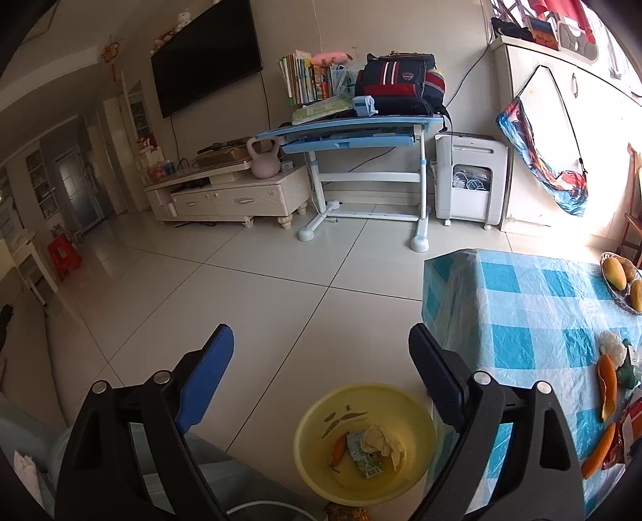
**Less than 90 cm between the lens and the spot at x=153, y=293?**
No.

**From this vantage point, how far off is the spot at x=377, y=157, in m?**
Approx. 1.307 m.

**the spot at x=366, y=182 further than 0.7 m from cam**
Yes.

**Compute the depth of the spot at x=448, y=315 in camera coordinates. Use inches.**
Approx. 14.4 in.

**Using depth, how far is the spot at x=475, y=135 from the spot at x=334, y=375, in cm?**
Approx. 124.9 cm.

